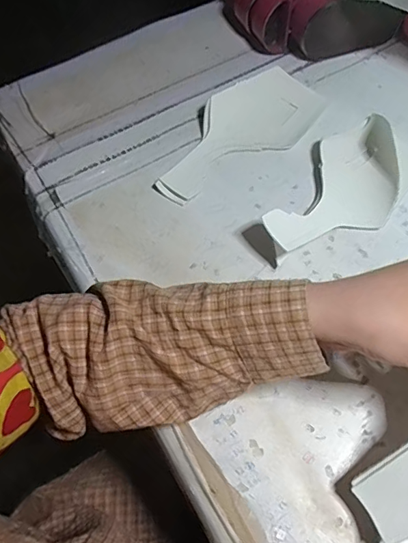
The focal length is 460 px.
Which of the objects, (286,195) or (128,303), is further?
(286,195)

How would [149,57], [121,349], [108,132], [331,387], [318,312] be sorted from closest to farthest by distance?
[318,312], [121,349], [331,387], [108,132], [149,57]

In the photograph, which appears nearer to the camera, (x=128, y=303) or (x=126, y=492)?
(x=128, y=303)

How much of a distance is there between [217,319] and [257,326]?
0.078 feet

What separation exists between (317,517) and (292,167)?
298 mm

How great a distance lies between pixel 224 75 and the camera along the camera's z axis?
20.25 inches

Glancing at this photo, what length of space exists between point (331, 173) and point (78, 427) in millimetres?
302

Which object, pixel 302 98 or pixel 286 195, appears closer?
pixel 286 195

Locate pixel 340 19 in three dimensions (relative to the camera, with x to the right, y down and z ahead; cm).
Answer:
(14.2, -26.3, 47.9)

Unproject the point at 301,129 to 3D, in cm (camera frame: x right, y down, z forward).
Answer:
(9.9, -14.5, 47.1)

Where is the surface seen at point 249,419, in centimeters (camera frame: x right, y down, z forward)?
(3.3, 10.5, 33.1)

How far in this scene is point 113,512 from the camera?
474 millimetres

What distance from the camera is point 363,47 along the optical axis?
0.525m

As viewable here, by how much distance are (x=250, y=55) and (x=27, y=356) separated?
1.364ft

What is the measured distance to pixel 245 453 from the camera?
32.0 centimetres

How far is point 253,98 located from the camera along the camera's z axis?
1.570ft

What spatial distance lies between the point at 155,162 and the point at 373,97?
24.2 centimetres

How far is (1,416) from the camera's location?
282 millimetres

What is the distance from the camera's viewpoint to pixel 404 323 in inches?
9.06

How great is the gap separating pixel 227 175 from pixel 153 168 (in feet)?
0.238

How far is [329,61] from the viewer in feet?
1.703

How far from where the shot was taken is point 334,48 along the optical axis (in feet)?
1.682

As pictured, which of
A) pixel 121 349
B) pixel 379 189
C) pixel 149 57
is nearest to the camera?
pixel 121 349
